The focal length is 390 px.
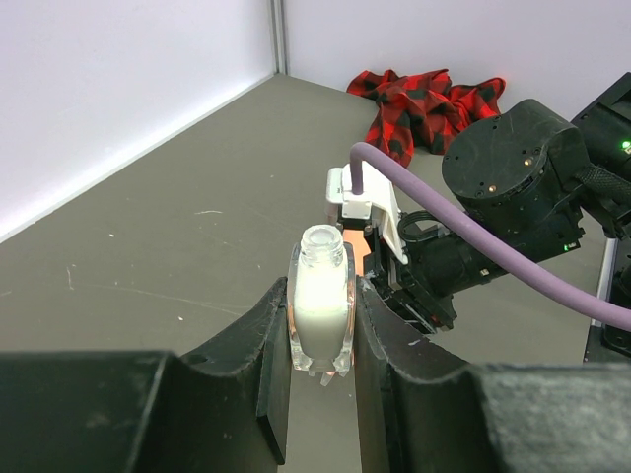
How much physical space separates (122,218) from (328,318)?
0.544m

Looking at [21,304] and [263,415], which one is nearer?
[263,415]

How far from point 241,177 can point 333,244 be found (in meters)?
0.541

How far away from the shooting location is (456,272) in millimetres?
282

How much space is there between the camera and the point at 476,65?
70.6cm

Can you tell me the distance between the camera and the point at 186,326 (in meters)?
0.439

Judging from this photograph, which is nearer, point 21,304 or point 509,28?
point 21,304

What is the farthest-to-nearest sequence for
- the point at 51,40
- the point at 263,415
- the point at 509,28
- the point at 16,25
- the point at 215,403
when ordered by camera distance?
the point at 509,28, the point at 51,40, the point at 16,25, the point at 263,415, the point at 215,403

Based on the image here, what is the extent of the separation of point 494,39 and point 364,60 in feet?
0.859

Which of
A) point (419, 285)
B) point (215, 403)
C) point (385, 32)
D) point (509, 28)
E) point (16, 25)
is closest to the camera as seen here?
point (215, 403)

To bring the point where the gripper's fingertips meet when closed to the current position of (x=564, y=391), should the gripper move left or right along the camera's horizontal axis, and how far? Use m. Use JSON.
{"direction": "right", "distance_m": 0.019}

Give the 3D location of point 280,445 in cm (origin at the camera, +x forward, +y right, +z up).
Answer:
(10.1, -1.1, -5.5)

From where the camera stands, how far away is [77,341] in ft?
1.399

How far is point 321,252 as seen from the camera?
112 millimetres

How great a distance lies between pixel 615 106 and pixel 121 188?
2.052 ft

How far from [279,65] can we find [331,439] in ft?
2.719

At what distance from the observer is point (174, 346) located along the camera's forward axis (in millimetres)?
423

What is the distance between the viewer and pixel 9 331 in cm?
43.6

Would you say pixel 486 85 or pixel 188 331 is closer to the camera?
pixel 188 331

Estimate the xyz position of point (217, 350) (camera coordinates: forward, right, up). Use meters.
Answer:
(0.081, -0.022, -0.024)

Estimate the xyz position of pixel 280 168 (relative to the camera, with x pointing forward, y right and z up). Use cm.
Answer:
(64.2, -6.7, 11.3)

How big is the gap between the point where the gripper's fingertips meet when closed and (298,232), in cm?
39.5

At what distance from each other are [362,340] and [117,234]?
1.757 feet

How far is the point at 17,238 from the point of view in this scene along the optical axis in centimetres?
53.7

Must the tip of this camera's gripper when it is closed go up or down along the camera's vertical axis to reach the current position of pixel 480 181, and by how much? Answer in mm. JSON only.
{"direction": "up", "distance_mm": 50}

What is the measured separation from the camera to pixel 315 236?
0.113m

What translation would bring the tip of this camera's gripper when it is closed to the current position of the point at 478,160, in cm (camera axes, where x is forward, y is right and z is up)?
(7.2, 9.0, 6.4)
